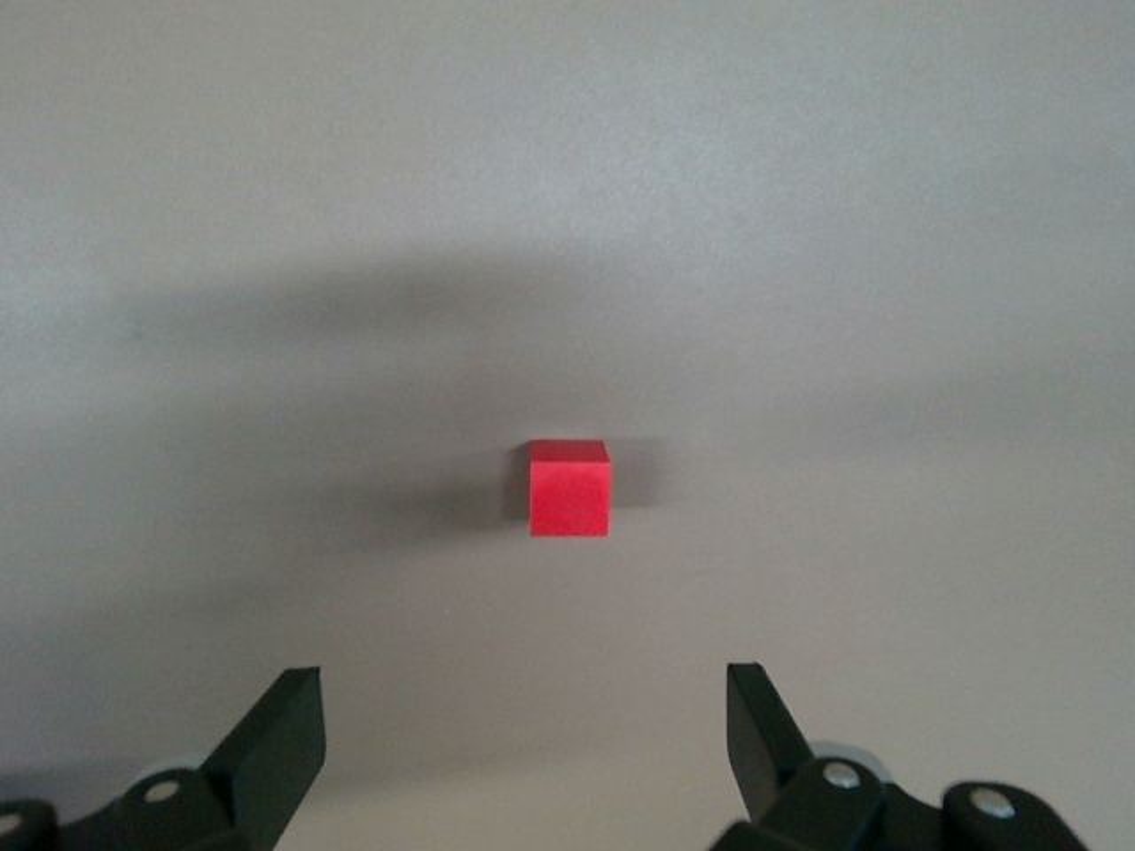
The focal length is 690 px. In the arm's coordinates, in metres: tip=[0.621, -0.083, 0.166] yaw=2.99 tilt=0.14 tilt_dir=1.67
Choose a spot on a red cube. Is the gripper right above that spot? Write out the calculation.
Red cube: at (570, 470)
Where the gripper would land: (532, 486)
Offset right in the image ≈ 0.017 m
Offset up in the image ≈ 0.007 m
Image right, in the arm's axes = (cos(yaw), sin(yaw)) = (cos(2.99), sin(2.99)) = (-0.989, 0.151)
Image up, in the arm's axes = (-sin(yaw), cos(yaw)) = (-0.151, -0.989)
Move = offset right * image right + offset up * image up = 0.017 * (-0.989, 0.151) + 0.007 * (-0.151, -0.989) = (-0.018, -0.004) m
New position = tip + move = (0.621, -0.083) + (-0.018, -0.004) = (0.603, -0.087) m
Length of the move = sqrt((-0.018)^2 + (-0.004)^2) = 0.018 m
Lined up (within 0.02 m)? 0.018 < 0.02, so yes
